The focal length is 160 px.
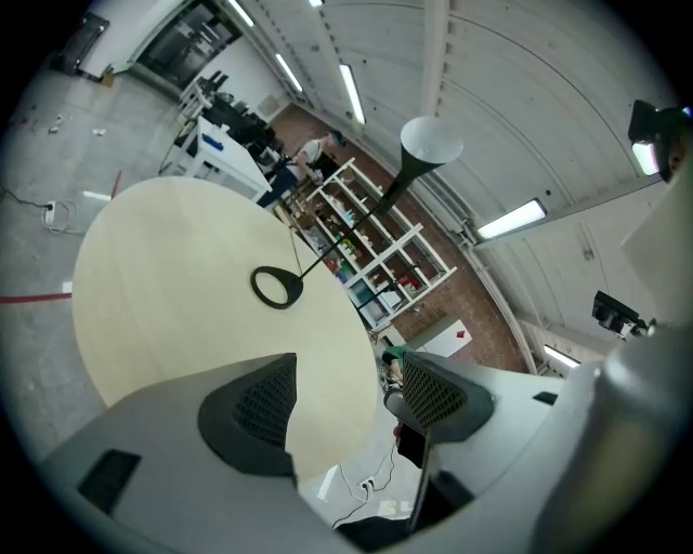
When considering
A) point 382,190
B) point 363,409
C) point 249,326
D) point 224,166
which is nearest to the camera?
point 249,326

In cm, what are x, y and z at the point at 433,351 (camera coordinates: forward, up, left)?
(269.1, -141.0, -161.7)

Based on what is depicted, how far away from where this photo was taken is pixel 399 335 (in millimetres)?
3405

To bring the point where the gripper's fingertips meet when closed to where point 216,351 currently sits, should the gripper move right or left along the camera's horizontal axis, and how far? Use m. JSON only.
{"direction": "left", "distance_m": 0.219}

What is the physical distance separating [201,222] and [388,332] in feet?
10.082

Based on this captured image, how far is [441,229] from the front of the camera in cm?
314.5

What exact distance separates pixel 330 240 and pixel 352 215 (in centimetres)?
71.4

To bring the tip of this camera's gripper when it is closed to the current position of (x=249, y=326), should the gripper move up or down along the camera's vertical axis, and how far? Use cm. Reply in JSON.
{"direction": "down", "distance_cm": 5.0}

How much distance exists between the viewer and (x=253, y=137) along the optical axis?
6.586ft

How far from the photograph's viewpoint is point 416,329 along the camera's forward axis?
10.904 ft

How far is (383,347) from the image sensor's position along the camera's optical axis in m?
3.068

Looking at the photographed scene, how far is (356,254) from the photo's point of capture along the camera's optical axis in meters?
3.257

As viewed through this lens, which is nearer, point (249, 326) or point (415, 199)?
point (249, 326)

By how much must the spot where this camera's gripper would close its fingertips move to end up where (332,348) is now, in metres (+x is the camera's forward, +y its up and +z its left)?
(0.368, -0.173, 0.052)

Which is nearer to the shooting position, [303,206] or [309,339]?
[309,339]

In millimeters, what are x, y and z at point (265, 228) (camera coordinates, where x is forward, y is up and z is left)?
(650, 204, 351)

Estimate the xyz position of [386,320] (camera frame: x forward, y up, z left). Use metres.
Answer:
(2.877, -0.821, -0.709)

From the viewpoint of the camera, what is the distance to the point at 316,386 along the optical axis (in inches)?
12.82

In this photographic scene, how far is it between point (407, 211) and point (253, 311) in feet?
11.989

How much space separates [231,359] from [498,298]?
4.009 metres

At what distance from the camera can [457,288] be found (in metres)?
3.089

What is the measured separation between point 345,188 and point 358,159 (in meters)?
1.278

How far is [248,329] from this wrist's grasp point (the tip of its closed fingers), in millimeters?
279

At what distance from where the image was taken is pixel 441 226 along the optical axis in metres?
3.056

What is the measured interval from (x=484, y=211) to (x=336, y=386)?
3074 mm

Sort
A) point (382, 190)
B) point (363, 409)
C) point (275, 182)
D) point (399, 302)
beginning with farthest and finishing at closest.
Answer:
point (382, 190) > point (399, 302) > point (275, 182) > point (363, 409)

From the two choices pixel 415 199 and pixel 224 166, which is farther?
pixel 415 199
